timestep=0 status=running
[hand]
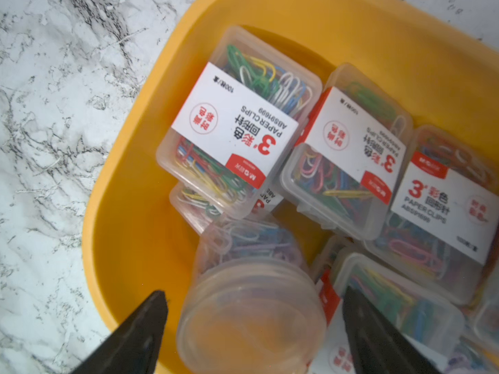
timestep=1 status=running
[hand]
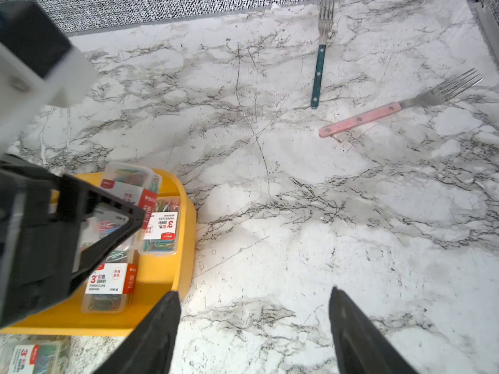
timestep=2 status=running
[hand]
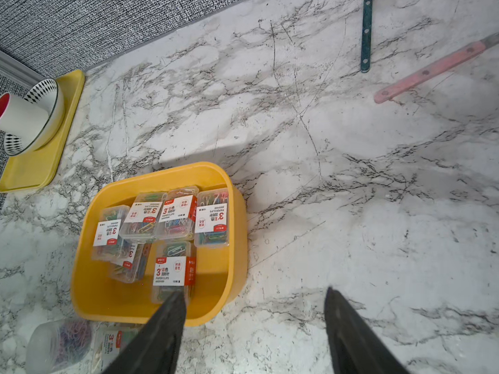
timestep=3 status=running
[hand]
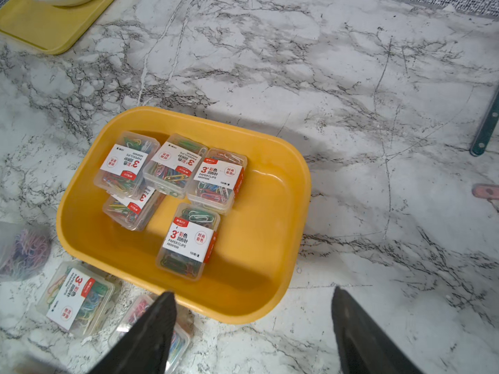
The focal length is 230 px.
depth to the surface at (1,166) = 35.6 cm
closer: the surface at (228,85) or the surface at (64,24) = The surface at (228,85)
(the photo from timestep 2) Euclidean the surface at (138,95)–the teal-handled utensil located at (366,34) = 45.1 cm
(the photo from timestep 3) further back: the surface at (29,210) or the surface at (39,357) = The surface at (29,210)
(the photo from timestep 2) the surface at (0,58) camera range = 60.3 cm
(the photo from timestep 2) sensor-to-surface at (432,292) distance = 21.6 cm
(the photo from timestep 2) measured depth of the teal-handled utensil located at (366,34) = 30.6 cm
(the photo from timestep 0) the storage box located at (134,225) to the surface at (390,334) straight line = 11.1 cm
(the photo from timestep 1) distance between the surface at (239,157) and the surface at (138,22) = 43.2 cm
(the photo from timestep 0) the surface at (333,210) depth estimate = 10.5 cm
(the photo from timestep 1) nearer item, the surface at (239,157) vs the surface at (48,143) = The surface at (239,157)
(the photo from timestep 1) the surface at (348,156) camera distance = 31.8 cm
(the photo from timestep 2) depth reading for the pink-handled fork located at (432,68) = 25.8 cm
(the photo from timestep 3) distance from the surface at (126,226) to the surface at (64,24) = 45.1 cm
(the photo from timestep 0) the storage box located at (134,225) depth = 11.4 cm
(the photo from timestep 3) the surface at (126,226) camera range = 27.0 cm
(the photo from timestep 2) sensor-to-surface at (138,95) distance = 50.2 cm
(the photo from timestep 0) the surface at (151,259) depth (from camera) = 12.3 cm
